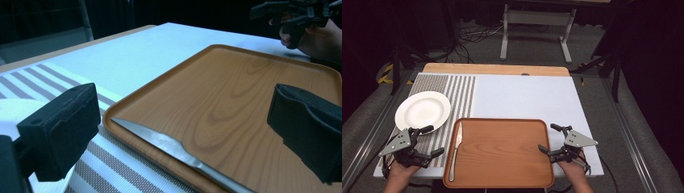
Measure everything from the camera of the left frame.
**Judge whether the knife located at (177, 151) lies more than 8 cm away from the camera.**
Yes

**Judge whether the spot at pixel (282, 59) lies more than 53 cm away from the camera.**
No

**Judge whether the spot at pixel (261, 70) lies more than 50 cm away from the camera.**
No

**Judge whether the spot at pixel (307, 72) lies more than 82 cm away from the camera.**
No

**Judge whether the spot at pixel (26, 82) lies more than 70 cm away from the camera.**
No

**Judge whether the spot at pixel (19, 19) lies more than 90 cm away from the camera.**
Yes

